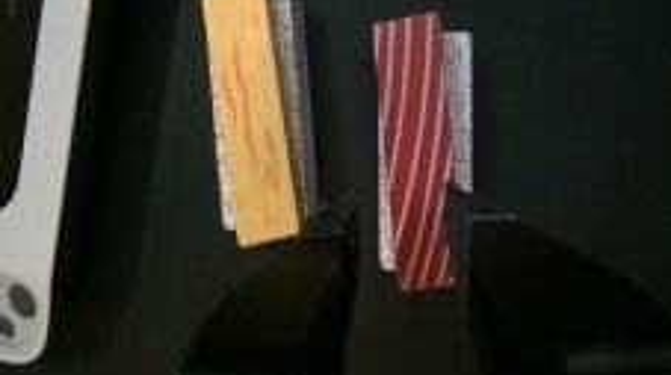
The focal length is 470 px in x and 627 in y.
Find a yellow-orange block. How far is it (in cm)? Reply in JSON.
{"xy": [237, 16], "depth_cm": 17.6}
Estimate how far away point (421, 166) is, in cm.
17.1
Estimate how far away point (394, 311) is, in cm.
20.2
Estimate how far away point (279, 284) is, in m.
0.093
